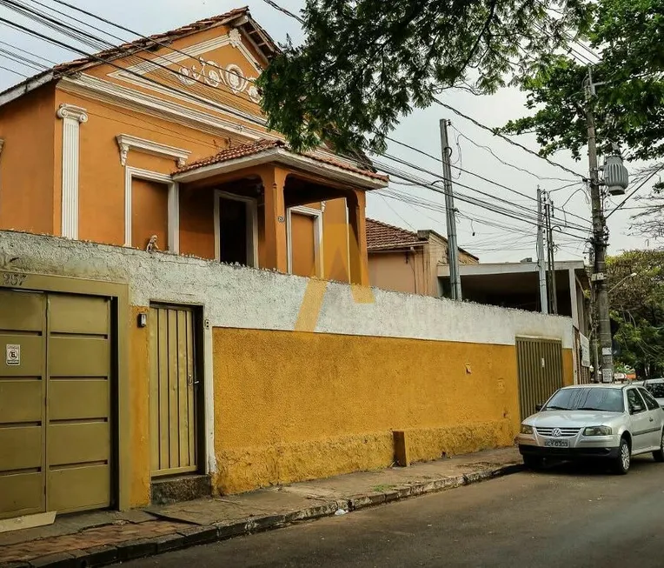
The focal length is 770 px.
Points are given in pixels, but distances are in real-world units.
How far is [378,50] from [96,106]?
7480mm

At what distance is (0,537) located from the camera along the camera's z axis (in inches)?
280

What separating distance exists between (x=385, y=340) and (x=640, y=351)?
34426 mm

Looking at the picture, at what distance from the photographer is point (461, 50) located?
362 inches

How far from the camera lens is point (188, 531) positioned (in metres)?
7.39

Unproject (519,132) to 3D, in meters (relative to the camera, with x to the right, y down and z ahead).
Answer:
(5.28, -4.27, 21.64)

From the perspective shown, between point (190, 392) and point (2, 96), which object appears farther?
point (2, 96)

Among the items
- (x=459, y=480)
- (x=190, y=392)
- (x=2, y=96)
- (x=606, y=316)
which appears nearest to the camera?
(x=190, y=392)

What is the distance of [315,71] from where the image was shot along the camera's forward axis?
860 cm

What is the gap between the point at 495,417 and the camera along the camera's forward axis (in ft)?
52.6

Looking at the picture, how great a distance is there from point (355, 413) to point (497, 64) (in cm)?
565

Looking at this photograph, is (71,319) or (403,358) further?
(403,358)

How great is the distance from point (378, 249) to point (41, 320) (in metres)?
21.1

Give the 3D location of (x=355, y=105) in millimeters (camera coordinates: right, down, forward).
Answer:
(269, -2078, 8945)

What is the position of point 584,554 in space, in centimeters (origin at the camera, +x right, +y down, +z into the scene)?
(217, 232, 659)

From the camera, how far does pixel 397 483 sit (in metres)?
10.8

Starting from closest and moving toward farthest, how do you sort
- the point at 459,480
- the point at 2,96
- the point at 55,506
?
the point at 55,506 → the point at 459,480 → the point at 2,96

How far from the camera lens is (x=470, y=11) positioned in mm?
8992

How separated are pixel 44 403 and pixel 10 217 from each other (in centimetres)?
787

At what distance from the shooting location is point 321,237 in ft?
61.3

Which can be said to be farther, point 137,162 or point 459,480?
point 137,162

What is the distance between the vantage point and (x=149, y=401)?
8844mm

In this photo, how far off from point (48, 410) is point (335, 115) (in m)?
4.51
